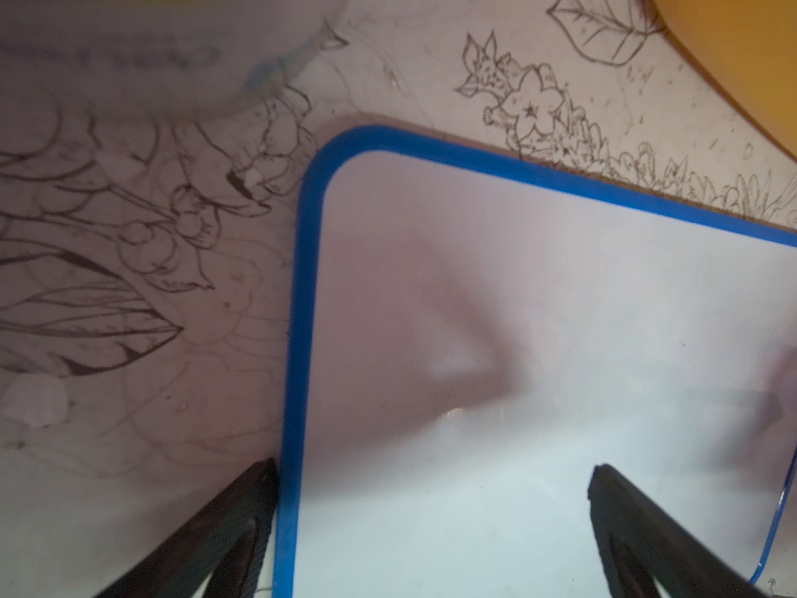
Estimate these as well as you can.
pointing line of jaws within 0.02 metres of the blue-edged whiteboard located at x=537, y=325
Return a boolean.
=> False
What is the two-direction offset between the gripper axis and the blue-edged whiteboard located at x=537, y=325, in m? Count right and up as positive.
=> 0.037, 0.024
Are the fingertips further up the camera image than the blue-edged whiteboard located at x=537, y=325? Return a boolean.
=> False
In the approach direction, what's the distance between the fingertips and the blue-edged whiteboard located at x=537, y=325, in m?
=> 0.040
